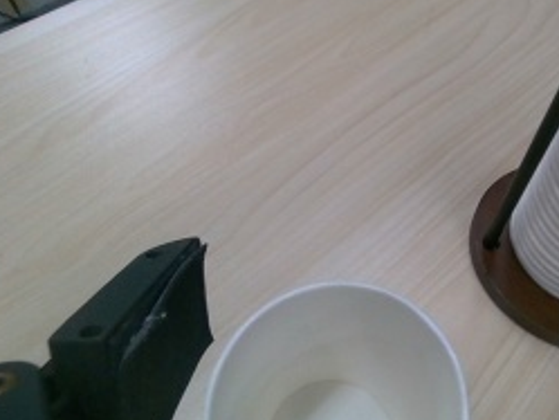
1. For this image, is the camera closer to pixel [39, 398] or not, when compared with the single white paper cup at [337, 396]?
Yep.
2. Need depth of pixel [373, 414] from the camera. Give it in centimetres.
20.0 cm.
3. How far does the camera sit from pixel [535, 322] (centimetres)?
20.7 cm.
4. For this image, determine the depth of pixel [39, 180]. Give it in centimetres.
28.5 cm.
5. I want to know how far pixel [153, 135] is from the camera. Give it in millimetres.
300 mm.
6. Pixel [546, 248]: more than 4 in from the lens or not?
Yep.
